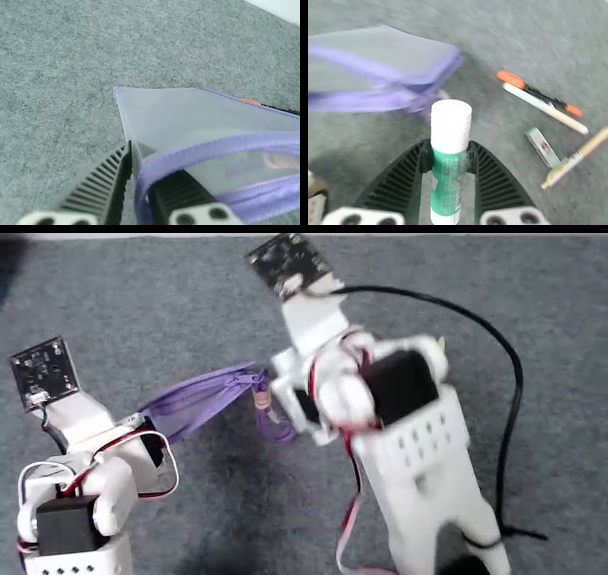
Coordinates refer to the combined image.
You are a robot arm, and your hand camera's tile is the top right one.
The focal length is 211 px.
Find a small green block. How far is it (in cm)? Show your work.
Pixel: (542, 147)
Edge pixels: (530, 129), (554, 165)
Apparent size = √((554 − 530)² + (165 − 129)²) = 43 px
Actual size ≈ 6.0 cm
Distance from the camera = focal length × actual size ÷ apparent size = 211 × 6.0 ÷ 43 = 29.4 cm
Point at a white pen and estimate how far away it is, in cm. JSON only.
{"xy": [545, 107], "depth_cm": 31.6}
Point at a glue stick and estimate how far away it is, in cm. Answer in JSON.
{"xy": [451, 123], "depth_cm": 11.3}
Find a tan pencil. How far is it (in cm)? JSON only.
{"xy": [577, 157], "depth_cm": 31.4}
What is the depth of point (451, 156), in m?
0.121
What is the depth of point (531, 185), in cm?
30.6
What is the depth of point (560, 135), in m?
0.321
